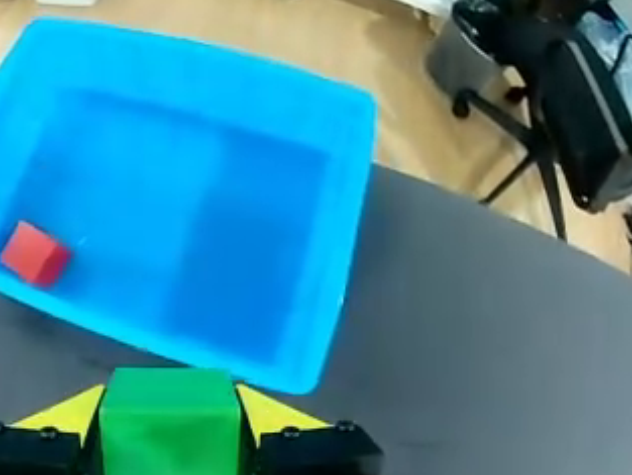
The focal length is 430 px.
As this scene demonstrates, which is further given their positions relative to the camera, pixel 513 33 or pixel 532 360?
pixel 513 33

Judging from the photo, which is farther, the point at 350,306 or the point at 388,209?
the point at 388,209

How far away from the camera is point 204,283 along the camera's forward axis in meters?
0.255

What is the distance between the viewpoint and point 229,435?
0.093 meters

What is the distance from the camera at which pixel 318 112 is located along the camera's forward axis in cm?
25.5

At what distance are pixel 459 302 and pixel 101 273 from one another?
24.6cm

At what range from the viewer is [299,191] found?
0.283 meters

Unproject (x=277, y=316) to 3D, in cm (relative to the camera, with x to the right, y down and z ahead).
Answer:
(-2.3, 4.8, 26.1)

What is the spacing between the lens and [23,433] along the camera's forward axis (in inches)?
2.66

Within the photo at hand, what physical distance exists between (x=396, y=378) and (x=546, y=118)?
2.892 ft

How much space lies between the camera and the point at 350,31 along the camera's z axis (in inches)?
49.51

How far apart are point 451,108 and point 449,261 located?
1.113 metres

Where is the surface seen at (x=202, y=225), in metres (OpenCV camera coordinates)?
(-0.071, -0.008, 0.263)

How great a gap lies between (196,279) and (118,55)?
15.1 cm

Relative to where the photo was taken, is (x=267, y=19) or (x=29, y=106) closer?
(x=29, y=106)

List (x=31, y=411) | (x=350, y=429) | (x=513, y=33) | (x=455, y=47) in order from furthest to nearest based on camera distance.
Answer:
1. (x=455, y=47)
2. (x=513, y=33)
3. (x=31, y=411)
4. (x=350, y=429)

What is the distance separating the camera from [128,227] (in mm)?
251

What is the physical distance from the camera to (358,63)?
4.039 feet

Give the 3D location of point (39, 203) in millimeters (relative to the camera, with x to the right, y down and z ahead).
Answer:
(-180, -24, 238)

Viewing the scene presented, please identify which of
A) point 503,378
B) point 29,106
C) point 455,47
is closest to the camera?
point 29,106

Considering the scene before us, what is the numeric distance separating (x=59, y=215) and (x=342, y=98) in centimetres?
19.2

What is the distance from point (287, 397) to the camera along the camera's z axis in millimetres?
252

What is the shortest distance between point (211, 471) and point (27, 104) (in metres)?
0.259
